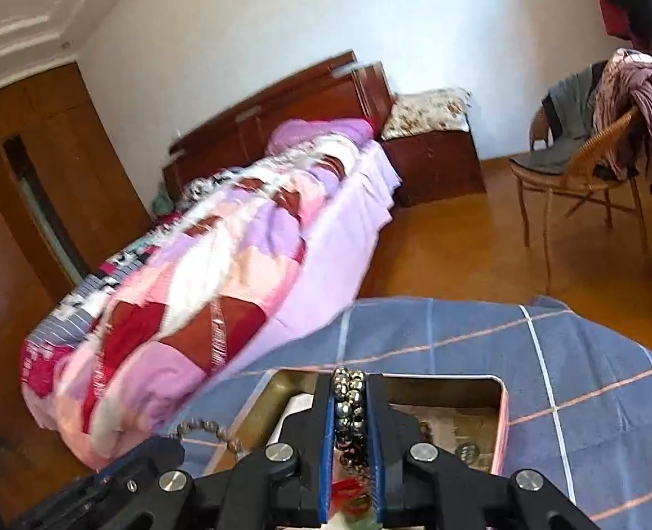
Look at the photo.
> Checking: how far is the spot at (416, 20) from my camera right now?
about 1.72 meters
> Checking: how far is the spot at (570, 264) from my camera right now?
about 1.08 meters
> Checking: how far is the spot at (150, 72) from my camera right now?
about 2.47 meters
